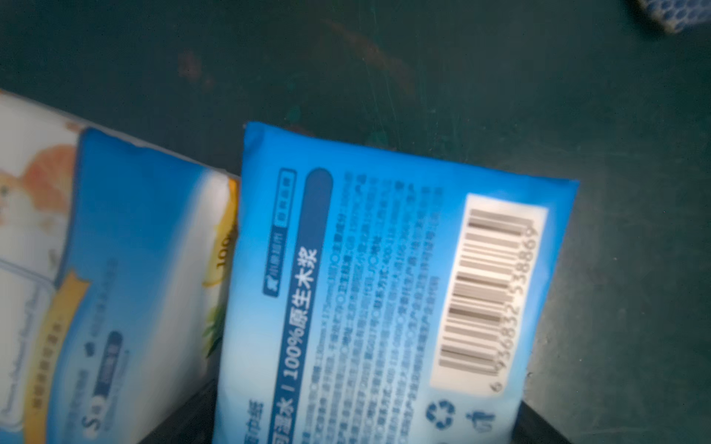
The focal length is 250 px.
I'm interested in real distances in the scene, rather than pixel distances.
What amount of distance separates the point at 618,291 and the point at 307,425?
16.8 cm

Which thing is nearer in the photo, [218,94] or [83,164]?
[83,164]

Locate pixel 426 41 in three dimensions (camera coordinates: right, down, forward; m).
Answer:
(0.038, -0.091, 0.126)

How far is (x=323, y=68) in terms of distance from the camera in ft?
0.419

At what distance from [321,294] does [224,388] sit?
0.124 feet

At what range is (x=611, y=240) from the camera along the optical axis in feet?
0.425

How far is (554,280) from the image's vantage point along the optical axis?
5.18 inches

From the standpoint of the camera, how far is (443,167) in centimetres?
6.1

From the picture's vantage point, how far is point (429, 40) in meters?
0.126

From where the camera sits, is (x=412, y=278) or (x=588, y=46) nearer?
(x=412, y=278)

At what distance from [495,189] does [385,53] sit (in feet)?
0.337

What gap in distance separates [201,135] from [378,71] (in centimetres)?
9.8

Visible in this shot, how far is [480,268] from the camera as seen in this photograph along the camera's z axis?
0.201ft

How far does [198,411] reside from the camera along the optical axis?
0.233 feet

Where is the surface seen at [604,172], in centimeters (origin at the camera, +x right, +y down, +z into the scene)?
(13.0, -3.0, 12.7)

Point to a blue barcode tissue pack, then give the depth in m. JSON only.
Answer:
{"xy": [385, 269], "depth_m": 0.063}

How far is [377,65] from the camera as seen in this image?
127 mm
